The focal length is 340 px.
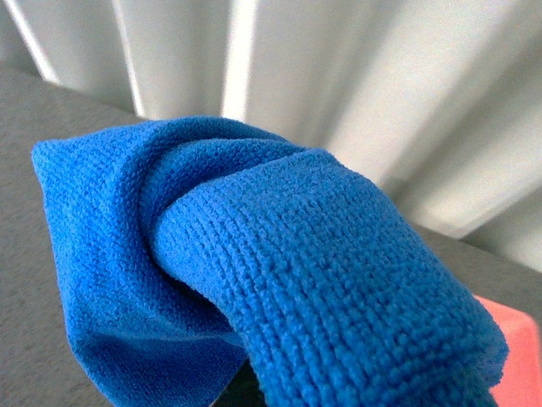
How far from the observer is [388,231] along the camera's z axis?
0.068 m

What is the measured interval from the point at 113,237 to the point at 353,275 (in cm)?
5.1

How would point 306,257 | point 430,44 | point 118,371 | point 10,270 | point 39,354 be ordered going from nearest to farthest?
point 306,257
point 118,371
point 430,44
point 39,354
point 10,270

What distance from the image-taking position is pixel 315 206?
0.222 ft

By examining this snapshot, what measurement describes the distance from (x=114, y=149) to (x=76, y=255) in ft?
0.087

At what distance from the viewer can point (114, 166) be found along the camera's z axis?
0.075m

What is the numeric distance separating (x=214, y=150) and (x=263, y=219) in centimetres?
2.5

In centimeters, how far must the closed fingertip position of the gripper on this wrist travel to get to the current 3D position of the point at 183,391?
5.7

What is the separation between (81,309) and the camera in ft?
0.278

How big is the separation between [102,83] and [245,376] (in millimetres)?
605

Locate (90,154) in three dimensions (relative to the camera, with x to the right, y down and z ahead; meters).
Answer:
(-0.044, -0.013, 0.082)

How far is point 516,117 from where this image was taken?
0.357 metres

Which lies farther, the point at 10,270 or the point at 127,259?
the point at 10,270

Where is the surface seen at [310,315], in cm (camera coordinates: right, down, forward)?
(0.7, 1.8, 5.7)

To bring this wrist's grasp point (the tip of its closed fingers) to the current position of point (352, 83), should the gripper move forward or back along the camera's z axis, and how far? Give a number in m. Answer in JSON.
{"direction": "forward", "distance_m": 0.288}

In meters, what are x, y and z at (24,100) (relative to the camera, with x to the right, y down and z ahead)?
(-0.393, -0.171, 0.533)

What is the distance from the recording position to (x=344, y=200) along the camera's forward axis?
70mm

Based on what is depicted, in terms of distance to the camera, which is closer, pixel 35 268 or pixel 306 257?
pixel 306 257

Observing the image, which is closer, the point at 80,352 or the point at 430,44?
the point at 80,352

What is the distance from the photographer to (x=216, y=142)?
82 mm

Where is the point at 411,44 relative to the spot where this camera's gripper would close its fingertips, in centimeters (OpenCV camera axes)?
(12.7, -18.0, 22.3)

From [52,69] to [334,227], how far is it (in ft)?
1.998

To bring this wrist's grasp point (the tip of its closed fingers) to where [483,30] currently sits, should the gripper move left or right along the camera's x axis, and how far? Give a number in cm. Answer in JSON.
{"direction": "right", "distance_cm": 18.2}

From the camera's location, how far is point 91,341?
9.3 cm

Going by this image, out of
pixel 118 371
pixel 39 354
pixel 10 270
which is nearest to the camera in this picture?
pixel 118 371

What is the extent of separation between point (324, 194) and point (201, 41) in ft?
1.409

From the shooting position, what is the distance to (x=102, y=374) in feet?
0.327
